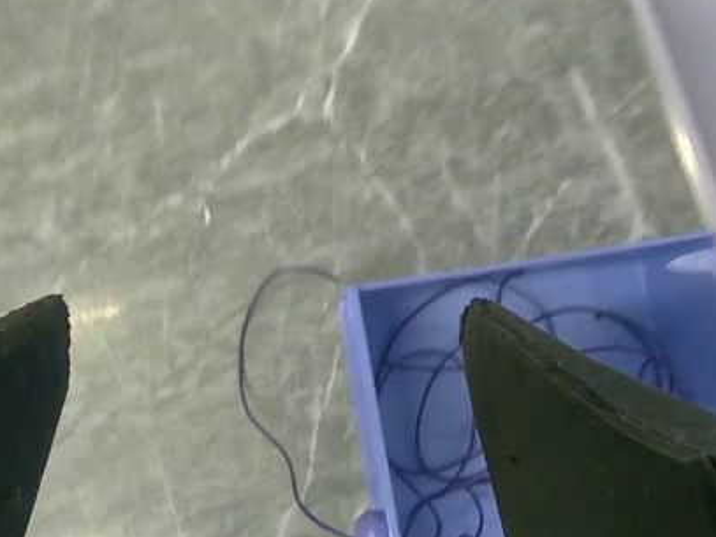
Q1. distance camera the blue tray at x=532, y=264
I need it in inches.
A1. ~12.7 in

Q2. What distance is pixel x=20, y=402 from the camera at in inches?
A2. ~4.6 in

Q3. please estimate depth for pixel x=694, y=201
I need it in inches.
A3. ~15.7 in

Q4. Looking at this photo, what's the depth of pixel x=342, y=349 in inches?
A4. ~14.6 in

Q5. Quick one: depth of pixel x=504, y=34 in inches?
A5. ~15.6 in

